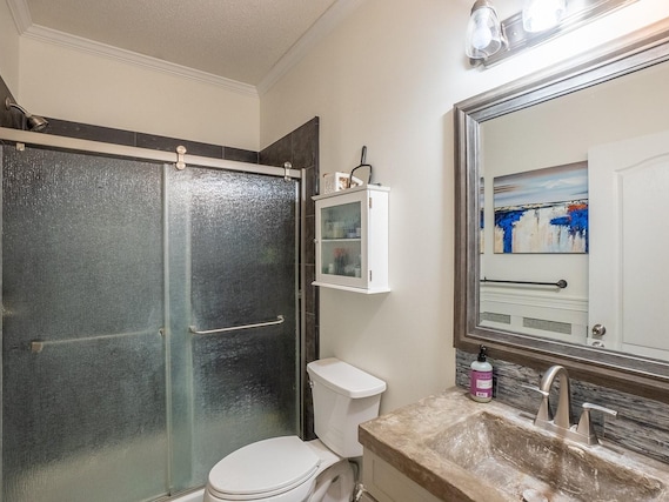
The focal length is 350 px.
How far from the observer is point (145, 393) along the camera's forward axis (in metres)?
1.64

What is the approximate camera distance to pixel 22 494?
1.42 metres

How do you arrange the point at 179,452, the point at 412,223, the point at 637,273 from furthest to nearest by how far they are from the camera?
the point at 179,452, the point at 412,223, the point at 637,273

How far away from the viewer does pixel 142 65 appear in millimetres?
2258

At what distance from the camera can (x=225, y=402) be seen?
1825mm

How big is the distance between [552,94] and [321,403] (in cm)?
145

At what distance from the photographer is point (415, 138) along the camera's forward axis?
4.36 ft

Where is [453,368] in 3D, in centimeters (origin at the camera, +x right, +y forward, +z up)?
(41, 118, -41)

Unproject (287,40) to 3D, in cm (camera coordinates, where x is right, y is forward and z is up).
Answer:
(-27, 201, 122)

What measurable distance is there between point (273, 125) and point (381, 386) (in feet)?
6.24

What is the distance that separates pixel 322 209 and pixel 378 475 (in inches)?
44.5

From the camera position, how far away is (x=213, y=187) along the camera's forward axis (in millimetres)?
1767

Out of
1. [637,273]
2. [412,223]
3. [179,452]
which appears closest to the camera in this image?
[637,273]

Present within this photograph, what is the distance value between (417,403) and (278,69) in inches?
86.0

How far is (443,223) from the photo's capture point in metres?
1.22

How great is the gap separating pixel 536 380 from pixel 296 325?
1.34 meters

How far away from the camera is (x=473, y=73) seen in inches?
44.4

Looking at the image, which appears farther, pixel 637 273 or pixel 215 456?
pixel 215 456

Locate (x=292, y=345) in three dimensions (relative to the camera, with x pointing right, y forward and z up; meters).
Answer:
(-0.24, 2.02, -0.55)

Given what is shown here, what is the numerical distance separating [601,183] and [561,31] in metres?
0.42

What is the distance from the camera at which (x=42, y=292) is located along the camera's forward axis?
144cm

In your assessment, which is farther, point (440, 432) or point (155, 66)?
point (155, 66)

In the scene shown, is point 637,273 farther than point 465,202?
No
